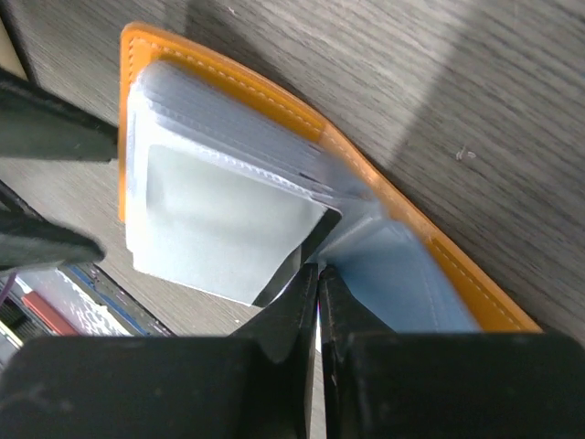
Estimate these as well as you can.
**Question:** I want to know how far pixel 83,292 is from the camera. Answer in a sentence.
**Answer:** I'd estimate 19.1 in.

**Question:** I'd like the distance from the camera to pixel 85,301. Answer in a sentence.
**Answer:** I'd estimate 20.3 in.

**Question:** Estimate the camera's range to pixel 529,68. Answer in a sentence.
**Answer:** It's roughly 2.8 in from the lens.

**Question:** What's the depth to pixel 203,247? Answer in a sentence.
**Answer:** The depth is 5.1 in.

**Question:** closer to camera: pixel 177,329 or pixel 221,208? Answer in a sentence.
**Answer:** The closer one is pixel 221,208.

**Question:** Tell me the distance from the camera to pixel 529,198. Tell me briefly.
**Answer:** Roughly 3.4 in from the viewpoint.

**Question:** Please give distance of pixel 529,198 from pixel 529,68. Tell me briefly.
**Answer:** Approximately 1.1 in.

